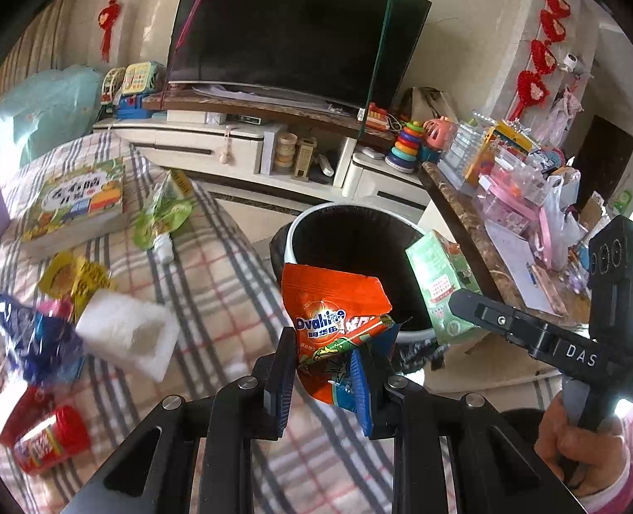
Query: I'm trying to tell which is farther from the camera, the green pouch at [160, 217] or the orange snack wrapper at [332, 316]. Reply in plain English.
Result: For the green pouch at [160, 217] versus the orange snack wrapper at [332, 316], the deeper object is the green pouch.
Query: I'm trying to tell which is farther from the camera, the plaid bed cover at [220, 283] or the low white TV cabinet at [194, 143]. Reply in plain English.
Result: For the plaid bed cover at [220, 283] versus the low white TV cabinet at [194, 143], the deeper object is the low white TV cabinet.
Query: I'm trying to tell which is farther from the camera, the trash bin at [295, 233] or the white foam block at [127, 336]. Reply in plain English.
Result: For the trash bin at [295, 233] versus the white foam block at [127, 336], the deeper object is the trash bin.
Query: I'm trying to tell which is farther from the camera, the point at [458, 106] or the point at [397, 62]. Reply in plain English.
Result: For the point at [458, 106] versus the point at [397, 62], the deeper object is the point at [458, 106].
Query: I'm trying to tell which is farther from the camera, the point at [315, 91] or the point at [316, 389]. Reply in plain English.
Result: For the point at [315, 91] versus the point at [316, 389], the deeper object is the point at [315, 91].
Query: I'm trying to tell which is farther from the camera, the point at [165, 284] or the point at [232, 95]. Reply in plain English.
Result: For the point at [165, 284] versus the point at [232, 95], the deeper object is the point at [232, 95].
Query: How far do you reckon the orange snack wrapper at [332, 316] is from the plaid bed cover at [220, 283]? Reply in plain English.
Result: The estimated distance from the plaid bed cover at [220, 283] to the orange snack wrapper at [332, 316] is 14.4 cm.
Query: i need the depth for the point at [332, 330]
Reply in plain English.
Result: Looking through the camera, the point at [332, 330] is about 10.5 cm away.
